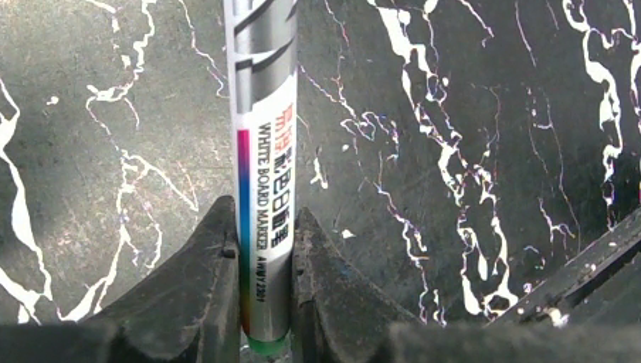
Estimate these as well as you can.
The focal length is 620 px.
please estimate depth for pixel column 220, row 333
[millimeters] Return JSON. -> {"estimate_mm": 88}
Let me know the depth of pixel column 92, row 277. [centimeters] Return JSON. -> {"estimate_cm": 24.1}
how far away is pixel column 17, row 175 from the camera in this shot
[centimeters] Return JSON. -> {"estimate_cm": 22.1}
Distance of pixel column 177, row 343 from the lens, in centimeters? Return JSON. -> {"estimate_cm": 6.7}
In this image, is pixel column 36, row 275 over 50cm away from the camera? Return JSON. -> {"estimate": false}
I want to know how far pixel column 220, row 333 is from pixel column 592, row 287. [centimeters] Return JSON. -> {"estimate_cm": 39.0}
